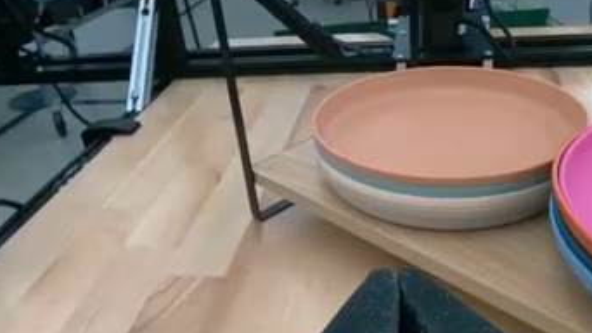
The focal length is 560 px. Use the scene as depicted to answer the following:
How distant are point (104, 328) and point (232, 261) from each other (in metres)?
0.096

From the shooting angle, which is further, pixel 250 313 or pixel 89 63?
pixel 89 63

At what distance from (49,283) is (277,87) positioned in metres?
0.383

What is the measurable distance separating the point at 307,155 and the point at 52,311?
0.688 feet

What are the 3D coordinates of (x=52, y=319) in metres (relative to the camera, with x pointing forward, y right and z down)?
(0.381, -0.160, 0.102)

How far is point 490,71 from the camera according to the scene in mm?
441

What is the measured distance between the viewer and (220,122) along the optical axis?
63.8 cm

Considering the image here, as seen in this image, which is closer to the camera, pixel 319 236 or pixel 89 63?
pixel 319 236

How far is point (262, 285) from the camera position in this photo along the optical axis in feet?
1.260

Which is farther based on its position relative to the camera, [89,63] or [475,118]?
[89,63]

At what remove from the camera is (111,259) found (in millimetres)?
432

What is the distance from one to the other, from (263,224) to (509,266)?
8.23 inches

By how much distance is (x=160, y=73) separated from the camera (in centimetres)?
77.2

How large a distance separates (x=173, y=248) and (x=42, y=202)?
16.5 cm

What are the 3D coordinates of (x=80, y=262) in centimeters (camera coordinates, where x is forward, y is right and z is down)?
(43.5, -16.1, 7.3)

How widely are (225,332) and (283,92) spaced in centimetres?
40.2

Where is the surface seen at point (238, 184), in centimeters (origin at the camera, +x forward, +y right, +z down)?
(51.1, -5.1, 1.7)

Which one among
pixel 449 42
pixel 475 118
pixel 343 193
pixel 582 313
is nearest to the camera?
pixel 582 313

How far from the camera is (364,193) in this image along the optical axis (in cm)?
33.7

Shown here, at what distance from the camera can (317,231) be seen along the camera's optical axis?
0.430 m

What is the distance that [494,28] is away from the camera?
0.784m

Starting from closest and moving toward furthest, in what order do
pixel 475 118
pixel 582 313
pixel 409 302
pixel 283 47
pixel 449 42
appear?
pixel 409 302 < pixel 582 313 < pixel 475 118 < pixel 449 42 < pixel 283 47

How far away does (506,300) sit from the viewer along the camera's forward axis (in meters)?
0.278
